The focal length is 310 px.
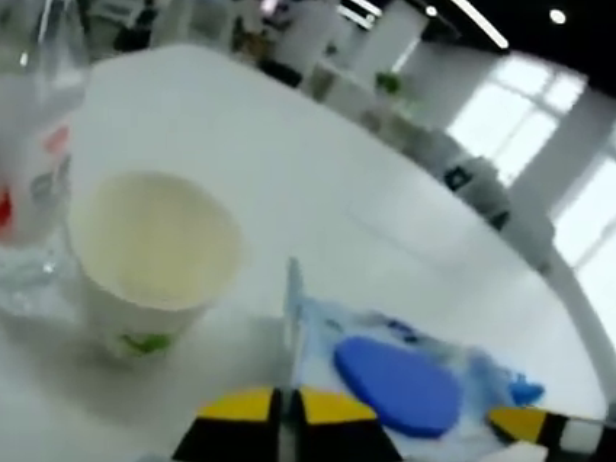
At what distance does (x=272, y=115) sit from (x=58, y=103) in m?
0.504

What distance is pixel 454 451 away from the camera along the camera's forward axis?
13.7cm

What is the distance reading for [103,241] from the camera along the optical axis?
0.302 feet

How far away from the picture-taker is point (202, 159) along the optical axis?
30.9 centimetres

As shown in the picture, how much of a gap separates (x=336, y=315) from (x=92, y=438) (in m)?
0.170

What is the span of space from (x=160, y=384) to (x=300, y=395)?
8.0 cm

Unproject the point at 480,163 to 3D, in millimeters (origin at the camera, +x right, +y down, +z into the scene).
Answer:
(1567, -641, 2461)

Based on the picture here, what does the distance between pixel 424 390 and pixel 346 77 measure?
296.3cm

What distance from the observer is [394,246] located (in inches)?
16.29

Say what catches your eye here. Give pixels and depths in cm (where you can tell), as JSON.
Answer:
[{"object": "clear bottle", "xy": [16, 166]}, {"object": "white desk", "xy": [241, 166], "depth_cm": 34.0}, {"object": "paper cup", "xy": [154, 256], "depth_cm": 11.1}, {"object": "wipes pack", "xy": [394, 381], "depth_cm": 16.5}]

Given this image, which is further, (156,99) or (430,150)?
(430,150)

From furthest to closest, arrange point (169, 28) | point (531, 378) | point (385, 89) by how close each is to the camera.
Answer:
1. point (385, 89)
2. point (169, 28)
3. point (531, 378)

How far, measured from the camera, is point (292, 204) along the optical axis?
0.339 metres

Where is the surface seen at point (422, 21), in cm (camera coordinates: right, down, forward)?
(212.6, -383.0, 437.8)

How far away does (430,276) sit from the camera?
414 mm

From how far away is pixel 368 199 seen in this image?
48.2 cm

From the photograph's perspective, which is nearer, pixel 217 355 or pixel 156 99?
pixel 217 355

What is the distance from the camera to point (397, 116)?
303.4cm
